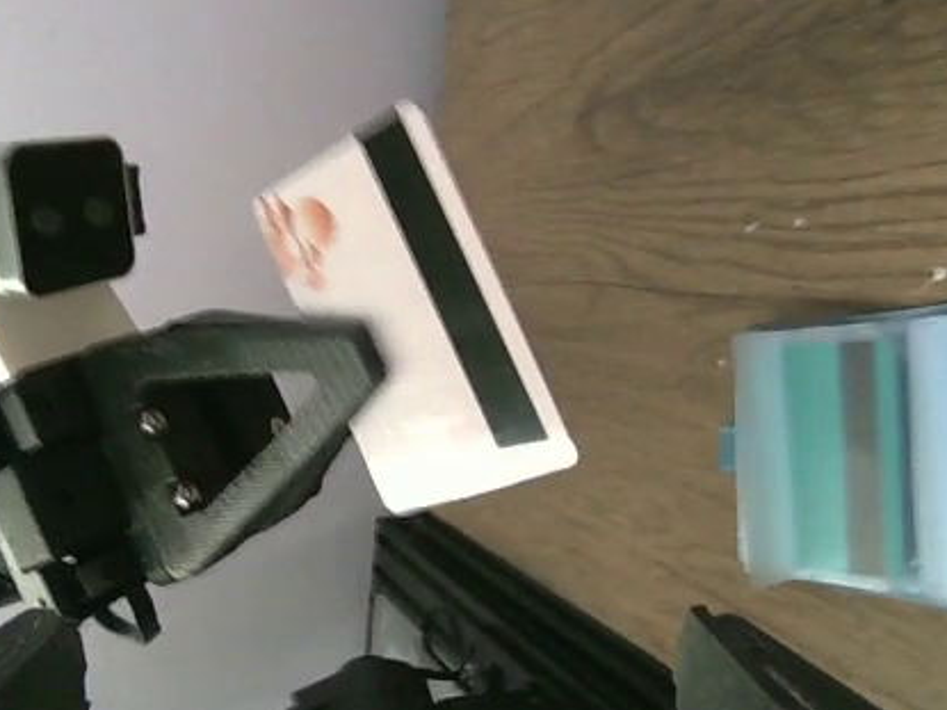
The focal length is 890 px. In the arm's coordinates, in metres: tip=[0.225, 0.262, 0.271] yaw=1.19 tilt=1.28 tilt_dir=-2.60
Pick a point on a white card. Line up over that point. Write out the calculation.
White card: pixel (368, 229)
Spot straight below the gripper: right of the picture
Offset right in the picture ≈ -0.092 m
Offset up in the picture ≈ 0.079 m
Picture right, in the arm's axes = (cos(yaw), sin(yaw)) = (cos(1.19), sin(1.19)) = (0.372, 0.928)
Picture up, in the arm's axes = (-sin(yaw), cos(yaw)) = (-0.928, 0.372)
Move = offset right × picture right + offset up × picture up = -0.092 × (0.372, 0.928) + 0.079 × (-0.928, 0.372) = (-0.108, -0.056) m
New position = tip + move = (0.225, 0.262) + (-0.108, -0.056) = (0.117, 0.206) m
Distance to move = √((-0.108)² + (-0.056)²) = 0.122 m
Lined up before the move (within 0.02 m)? 0.122 ≥ 0.02, so no
